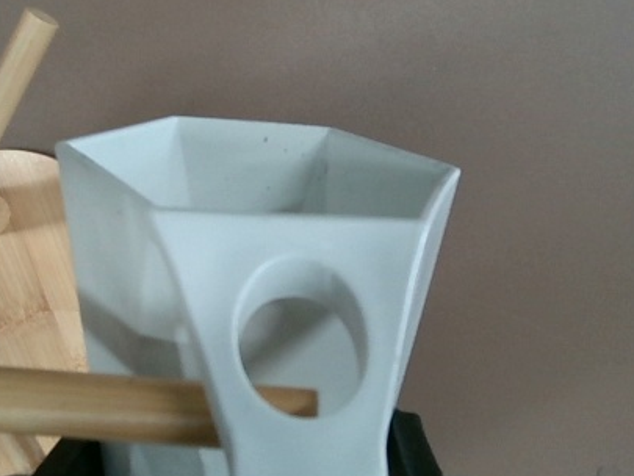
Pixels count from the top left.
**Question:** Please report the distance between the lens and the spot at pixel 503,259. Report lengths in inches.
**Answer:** The depth is 17.7 inches.

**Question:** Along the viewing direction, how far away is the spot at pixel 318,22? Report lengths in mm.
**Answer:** 374 millimeters.

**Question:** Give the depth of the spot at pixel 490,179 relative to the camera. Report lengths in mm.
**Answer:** The spot at pixel 490,179 sits about 435 millimeters away.

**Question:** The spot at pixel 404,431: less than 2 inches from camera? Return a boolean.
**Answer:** false

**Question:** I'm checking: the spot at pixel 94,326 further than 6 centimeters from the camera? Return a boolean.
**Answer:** true

